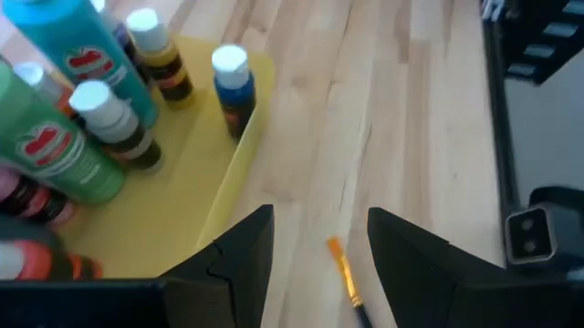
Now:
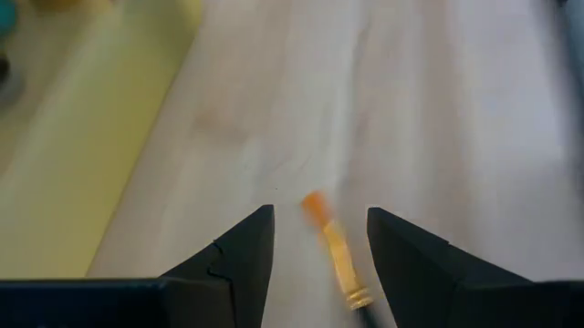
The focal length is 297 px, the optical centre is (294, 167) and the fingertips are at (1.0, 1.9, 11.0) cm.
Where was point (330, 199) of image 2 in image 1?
[344, 242]
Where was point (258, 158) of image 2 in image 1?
[301, 214]
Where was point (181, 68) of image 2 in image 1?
[256, 153]
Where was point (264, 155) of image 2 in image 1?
[304, 213]
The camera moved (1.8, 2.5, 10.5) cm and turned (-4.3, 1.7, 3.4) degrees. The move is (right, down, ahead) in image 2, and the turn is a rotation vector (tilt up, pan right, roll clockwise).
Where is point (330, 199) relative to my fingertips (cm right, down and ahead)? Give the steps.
In image 1: (344, 242)
Lens distortion: small
Corrected for the turn = (344, 242) rotated by (4.3, -1.7, -3.4) degrees = (338, 216)
Parallax in y = 216 - 199 = 17 px
Pixels from centre = 216 - 167 = 49 px
Depth = (focal length × move down - pixels from centre × move ahead) / parallax = (297 × 2.5 - 49 × 10.5) / 17 = (742.5 - 514.5) / 17 = 228 / 17 = 13.4 cm
Right of the camera = (x - centre x) × depth / focal length = (330 - 294) × 13.4 / 297 = 1.6 cm
Down from the camera = (y - centre y) × depth / focal length = (199 - 167) × 13.4 / 297 = 1.4 cm
Offset = (right, down, depth) - fingertips = (1.6, 1.4, 13.4) - (1.0, 1.9, 11.0) = (0.6, -0.5, 2.4) cm
Between the fingers? no
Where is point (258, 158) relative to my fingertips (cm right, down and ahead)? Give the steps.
In image 1: (301, 214)
Lens distortion: small
Corrected for the turn = (301, 214) rotated by (4.3, -1.7, -3.4) degrees = (294, 191)
Parallax in x = 294 - 258 = 36 px
Pixels from centre = 294 - 294 = 0 px
Depth = (focal length × move right - pixels from centre × move ahead) / parallax = (297 × 1.8 - 0 × 10.5) / 36 = (534.6 - 0) / 36 = 534.6 / 36 = 14.9 cm
Right of the camera = (x - centre x) × depth / focal length = (258 - 294) × 14.9 / 297 = -1.8 cm
Down from the camera = (y - centre y) × depth / focal length = (158 - 167) × 14.9 / 297 = -0.5 cm
Offset = (right, down, depth) - fingertips = (-1.8, -0.5, 14.9) - (1.0, 1.9, 11.0) = (-2.8, -2.4, 3.9) cm
Between the fingers? no
